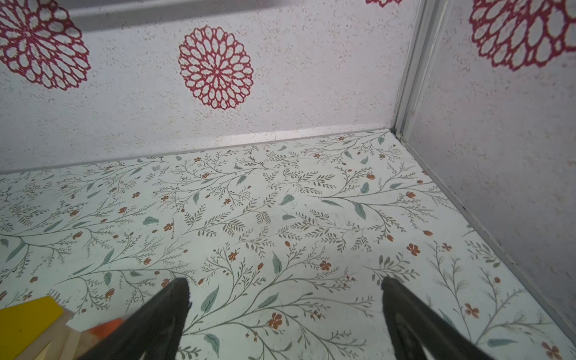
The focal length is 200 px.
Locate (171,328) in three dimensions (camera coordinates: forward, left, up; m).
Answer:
(0.082, 0.047, -0.059)

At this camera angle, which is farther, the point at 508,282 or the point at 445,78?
the point at 445,78

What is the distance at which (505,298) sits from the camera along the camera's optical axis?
233 millimetres

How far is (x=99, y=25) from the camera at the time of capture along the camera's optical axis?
1.354 ft

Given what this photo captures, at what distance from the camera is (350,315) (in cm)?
23.6

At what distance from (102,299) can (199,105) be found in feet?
1.350

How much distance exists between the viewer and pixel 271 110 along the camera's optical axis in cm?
53.6

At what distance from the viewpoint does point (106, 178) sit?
1.603 ft

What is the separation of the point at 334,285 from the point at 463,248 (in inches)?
7.41

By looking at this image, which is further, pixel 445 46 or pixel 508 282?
pixel 445 46

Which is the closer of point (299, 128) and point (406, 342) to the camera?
point (406, 342)

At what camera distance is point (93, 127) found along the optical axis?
53.6 centimetres

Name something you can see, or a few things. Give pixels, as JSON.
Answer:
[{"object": "yellow block", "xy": [28, 321]}]

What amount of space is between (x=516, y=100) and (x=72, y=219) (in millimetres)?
784

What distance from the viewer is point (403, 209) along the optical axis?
0.337 metres

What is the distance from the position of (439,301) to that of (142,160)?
658 mm

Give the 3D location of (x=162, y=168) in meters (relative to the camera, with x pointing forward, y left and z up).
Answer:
(0.496, 0.306, 0.016)

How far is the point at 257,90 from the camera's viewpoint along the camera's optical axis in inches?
19.82
